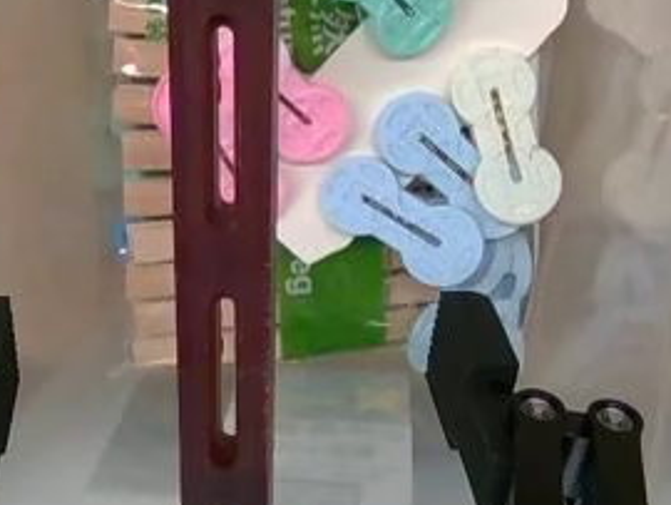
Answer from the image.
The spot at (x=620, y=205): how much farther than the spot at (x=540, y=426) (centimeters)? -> by 17.4 centimeters
